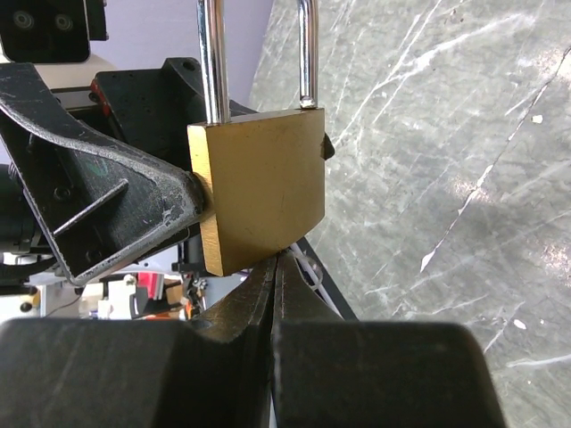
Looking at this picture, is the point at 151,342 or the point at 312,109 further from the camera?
the point at 312,109

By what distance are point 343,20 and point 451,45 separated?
175 mm

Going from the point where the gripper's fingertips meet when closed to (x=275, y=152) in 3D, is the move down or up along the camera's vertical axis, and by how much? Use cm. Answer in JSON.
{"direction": "up", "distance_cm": 4.0}

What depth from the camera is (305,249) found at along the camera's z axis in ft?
1.625

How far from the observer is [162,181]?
0.111 metres

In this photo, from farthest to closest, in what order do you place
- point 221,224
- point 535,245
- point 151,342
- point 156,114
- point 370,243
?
point 370,243, point 535,245, point 156,114, point 221,224, point 151,342

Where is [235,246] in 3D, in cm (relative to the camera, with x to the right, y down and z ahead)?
(-1.9, 1.2, 11.8)

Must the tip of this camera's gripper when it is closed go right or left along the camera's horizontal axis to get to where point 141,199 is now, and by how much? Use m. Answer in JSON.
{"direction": "left", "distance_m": 0.048}

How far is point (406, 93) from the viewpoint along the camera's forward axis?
0.339 meters

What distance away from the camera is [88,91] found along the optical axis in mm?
191

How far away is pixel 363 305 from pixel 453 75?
0.243 meters

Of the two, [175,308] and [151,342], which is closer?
[151,342]

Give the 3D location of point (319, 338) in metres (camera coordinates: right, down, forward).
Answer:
(0.003, 0.012, 0.033)

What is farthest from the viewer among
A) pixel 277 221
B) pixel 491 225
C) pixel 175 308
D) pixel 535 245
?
pixel 175 308

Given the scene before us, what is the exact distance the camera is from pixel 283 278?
0.107 meters

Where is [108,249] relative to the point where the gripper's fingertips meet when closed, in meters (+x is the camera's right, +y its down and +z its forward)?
(-0.073, -0.003, 0.000)

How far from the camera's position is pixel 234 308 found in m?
0.084

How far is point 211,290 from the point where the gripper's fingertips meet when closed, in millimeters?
750

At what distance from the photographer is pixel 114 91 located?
0.189m

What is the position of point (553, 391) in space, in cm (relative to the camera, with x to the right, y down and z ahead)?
(16.9, 11.6, 22.4)

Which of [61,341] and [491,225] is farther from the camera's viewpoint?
[491,225]

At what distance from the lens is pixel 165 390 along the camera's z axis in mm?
31

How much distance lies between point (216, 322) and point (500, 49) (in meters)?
0.292

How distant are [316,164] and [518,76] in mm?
196

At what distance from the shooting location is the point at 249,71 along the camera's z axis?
68.5cm

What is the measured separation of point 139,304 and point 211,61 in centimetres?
204.7

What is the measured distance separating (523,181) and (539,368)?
0.127 meters
